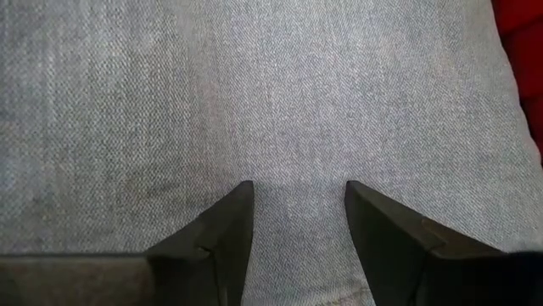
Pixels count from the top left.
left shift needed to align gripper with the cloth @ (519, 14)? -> No.
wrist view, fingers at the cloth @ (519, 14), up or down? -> Up.
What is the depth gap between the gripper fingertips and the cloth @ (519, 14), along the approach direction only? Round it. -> 2 inches.
